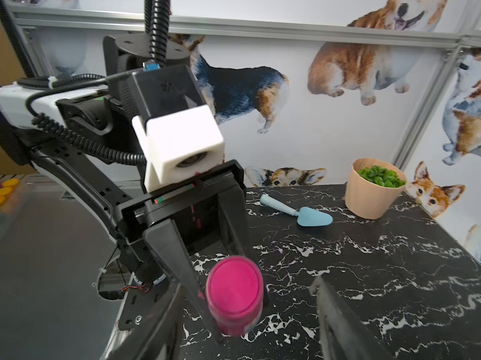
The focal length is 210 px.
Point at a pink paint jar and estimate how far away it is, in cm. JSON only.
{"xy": [236, 285], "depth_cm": 11.3}
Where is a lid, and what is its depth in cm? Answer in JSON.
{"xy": [10, 183], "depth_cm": 58.3}
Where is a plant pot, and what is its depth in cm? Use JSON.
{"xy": [368, 199], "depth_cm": 54.3}
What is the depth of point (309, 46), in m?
0.528
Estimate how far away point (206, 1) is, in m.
0.470
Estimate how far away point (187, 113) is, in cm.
9.2
